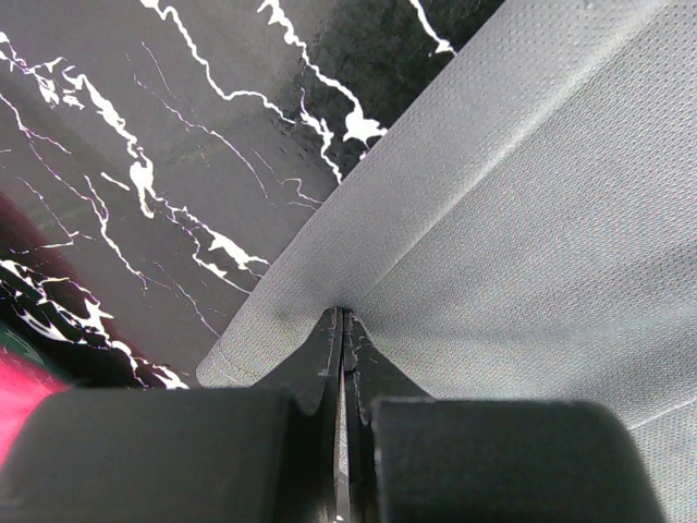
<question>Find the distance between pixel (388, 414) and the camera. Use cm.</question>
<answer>3.3 cm</answer>
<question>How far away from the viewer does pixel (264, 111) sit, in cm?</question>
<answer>12.4 cm</answer>
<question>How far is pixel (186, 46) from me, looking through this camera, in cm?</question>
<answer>12.0 cm</answer>
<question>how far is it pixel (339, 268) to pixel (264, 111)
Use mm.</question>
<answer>54 mm</answer>
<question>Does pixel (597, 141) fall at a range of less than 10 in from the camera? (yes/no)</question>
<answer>yes</answer>
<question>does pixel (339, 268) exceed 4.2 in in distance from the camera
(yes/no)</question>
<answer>yes</answer>
